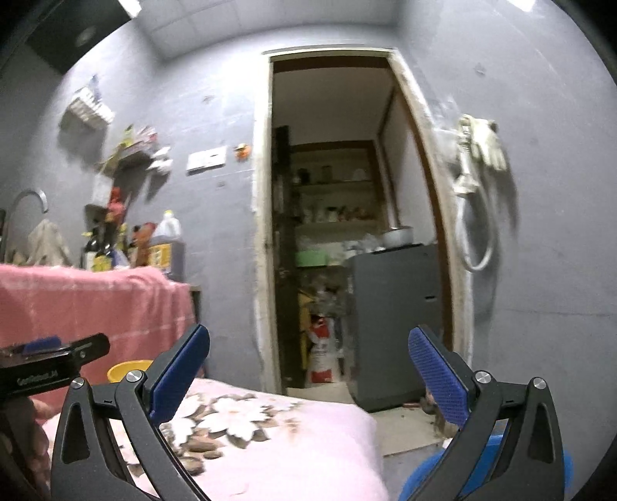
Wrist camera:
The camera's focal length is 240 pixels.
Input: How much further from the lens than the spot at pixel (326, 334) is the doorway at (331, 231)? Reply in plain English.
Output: Around 54 centimeters deeper.
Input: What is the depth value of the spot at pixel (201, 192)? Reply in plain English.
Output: About 82 centimeters from the camera.
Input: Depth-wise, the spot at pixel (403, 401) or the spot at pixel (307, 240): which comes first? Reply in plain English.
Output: The spot at pixel (403, 401), it seems.
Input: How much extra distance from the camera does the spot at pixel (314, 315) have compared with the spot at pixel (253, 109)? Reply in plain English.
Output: 81 centimeters farther.
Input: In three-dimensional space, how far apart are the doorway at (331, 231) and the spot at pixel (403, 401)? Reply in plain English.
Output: Best guess: 151 centimeters.
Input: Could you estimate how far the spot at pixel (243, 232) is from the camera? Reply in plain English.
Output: The depth is 79 centimeters.
